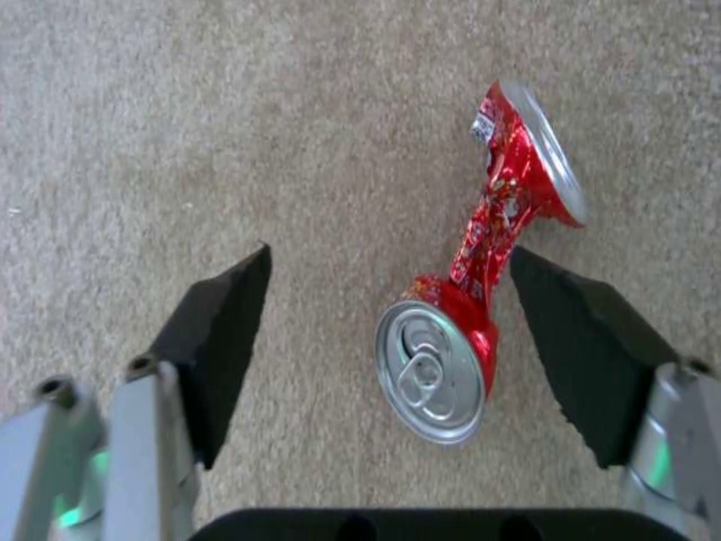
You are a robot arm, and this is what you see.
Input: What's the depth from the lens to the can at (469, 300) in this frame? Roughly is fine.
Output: roughly 15 cm
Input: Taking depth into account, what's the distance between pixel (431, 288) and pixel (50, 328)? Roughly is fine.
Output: roughly 27 cm
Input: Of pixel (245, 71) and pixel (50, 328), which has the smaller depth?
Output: pixel (245, 71)
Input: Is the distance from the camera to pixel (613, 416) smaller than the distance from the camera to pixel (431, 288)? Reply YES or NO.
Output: YES
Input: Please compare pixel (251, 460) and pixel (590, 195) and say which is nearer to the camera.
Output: pixel (590, 195)
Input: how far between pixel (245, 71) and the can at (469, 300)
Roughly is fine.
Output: roughly 17 cm
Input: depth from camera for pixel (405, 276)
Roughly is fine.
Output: roughly 19 cm
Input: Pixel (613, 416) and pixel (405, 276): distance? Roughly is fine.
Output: roughly 11 cm
